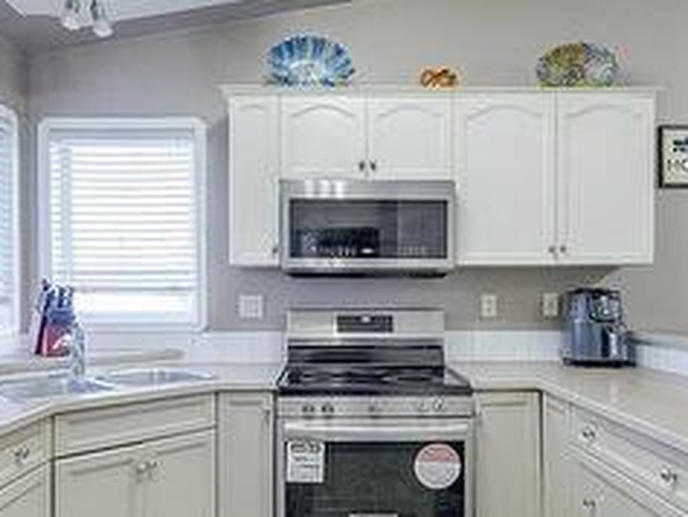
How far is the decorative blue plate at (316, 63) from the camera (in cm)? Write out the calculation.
Edge pixels: (266, 60), (352, 61)
Physical size ≈ 37.7 cm
Size in pixels = √((352 - 266)² + (61 - 60)²) = 86 px
Focal length ≈ 740 px
Depth = focal length · physical size / size in pixels = 740 · 37.7 / 86 = 324.4 cm
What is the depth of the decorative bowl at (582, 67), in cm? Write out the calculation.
Edge pixels: (535, 66), (618, 66)
Physical size ≈ 36.6 cm
Size in pixels = 618 - 535 = 83 px
Depth = focal length · physical size / size in pixels = 740 · 36.6 / 83 = 326.3 cm
